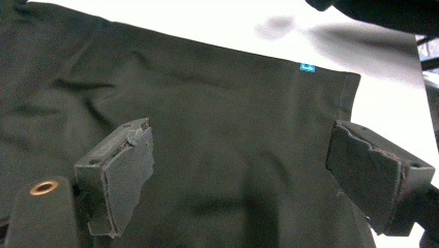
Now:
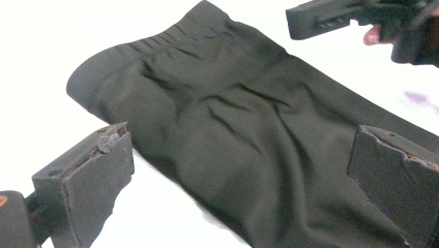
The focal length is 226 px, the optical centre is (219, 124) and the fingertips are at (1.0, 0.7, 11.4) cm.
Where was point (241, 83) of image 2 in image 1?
[60, 77]
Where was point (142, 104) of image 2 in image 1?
out of view
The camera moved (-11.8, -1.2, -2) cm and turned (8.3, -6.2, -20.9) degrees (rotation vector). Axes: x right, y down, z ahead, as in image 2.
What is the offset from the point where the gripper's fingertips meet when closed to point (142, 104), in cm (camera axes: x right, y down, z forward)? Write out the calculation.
In image 1: out of view, so can't triangulate
Depth ≈ 17.8 cm
Right of the camera = (x − centre x) × depth ÷ focal length = (142 − 219) × 17.8 ÷ 226 = -6.1 cm
Down from the camera = (y − centre y) × depth ÷ focal length = (104 − 124) × 17.8 ÷ 226 = -1.6 cm
Offset = (right, down, depth) − fingertips = (-6.1, -1.6, 17.8) − (1.0, 0.7, 11.4) = (-7.1, -2.3, 6.4) cm
Between the fingers? no
